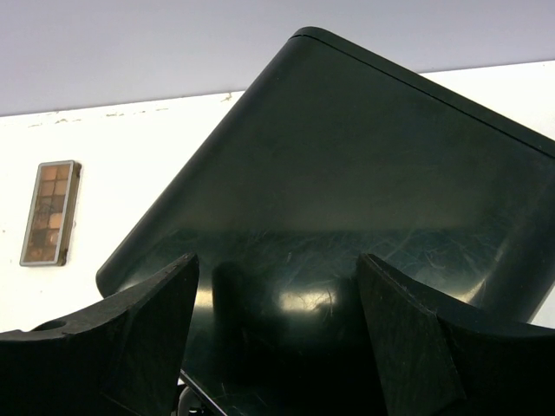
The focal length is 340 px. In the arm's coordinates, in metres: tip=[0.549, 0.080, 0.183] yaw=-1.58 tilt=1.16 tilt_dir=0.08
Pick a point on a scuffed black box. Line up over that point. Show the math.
Scuffed black box: pixel (347, 156)
Where the gripper would land: (282, 267)
Gap right in the image ≈ 0.034 m
Gap up in the image ≈ 0.054 m
Image right, in the arm's axes = (cos(yaw), sin(yaw)) = (cos(-1.58), sin(-1.58)) = (-0.009, -1.000)
Image up, in the arm's axes = (-sin(yaw), cos(yaw)) = (1.000, -0.009)
Move = gap right × image right + gap up × image up = 0.034 × (-0.009, -1.000) + 0.054 × (1.000, -0.009) = (0.054, -0.034) m
Target = tip + move = (0.549, 0.080) + (0.054, -0.034) = (0.603, 0.046) m
Length of the move = √(0.054² + (-0.034)²) = 0.064 m
Lined up before the move (within 0.02 m)? 0.064 ≥ 0.02, so no
